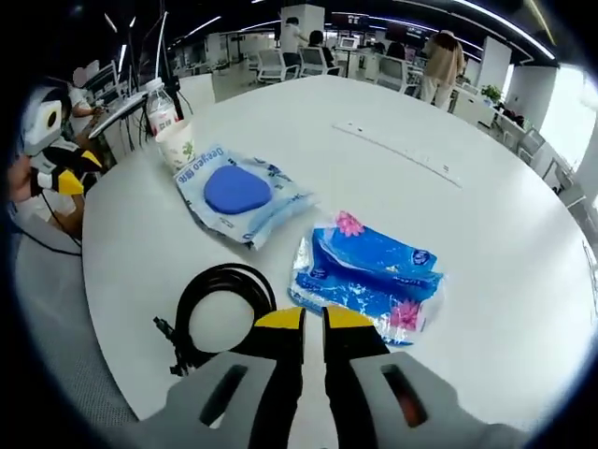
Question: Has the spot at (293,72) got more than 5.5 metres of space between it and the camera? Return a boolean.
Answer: False

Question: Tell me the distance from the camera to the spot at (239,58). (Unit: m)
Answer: 3.722

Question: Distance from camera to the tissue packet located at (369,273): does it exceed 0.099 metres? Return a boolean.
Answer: True

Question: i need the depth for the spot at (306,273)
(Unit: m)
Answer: 0.174

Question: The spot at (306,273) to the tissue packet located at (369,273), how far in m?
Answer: 0.057

